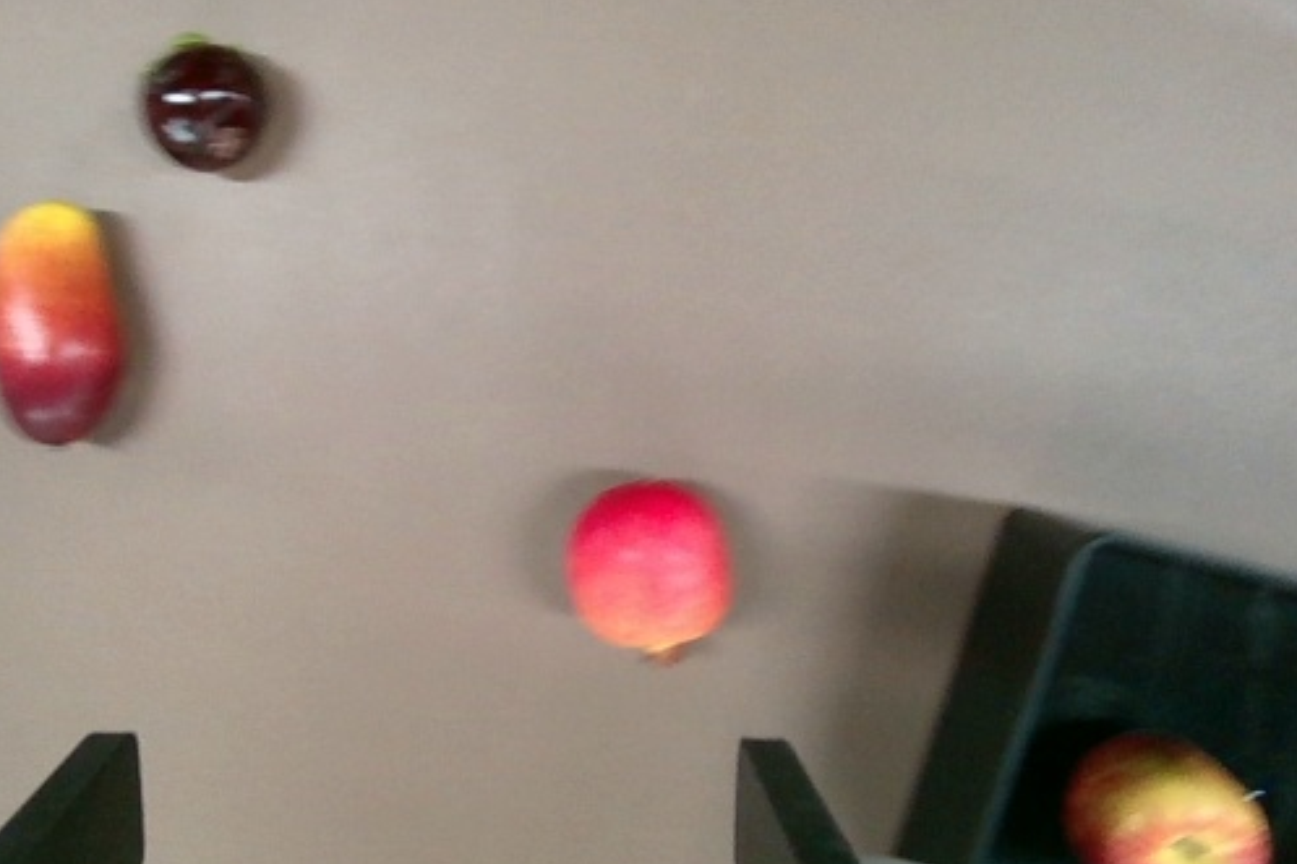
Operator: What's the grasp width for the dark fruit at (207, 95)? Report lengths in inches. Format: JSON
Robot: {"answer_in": 2.2}
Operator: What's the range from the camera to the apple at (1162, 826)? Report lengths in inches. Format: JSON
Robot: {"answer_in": 17.0}
